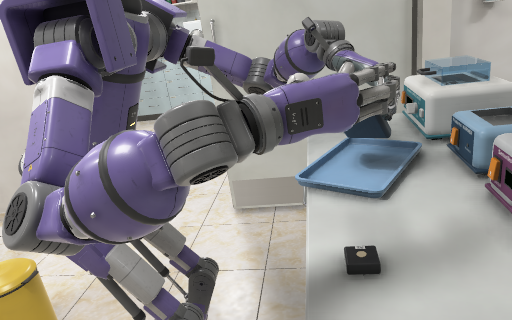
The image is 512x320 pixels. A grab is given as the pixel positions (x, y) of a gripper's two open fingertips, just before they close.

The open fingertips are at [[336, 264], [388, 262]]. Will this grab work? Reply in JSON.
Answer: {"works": true}

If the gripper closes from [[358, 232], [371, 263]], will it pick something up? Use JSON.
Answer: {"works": false, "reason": "finger_hits_object"}

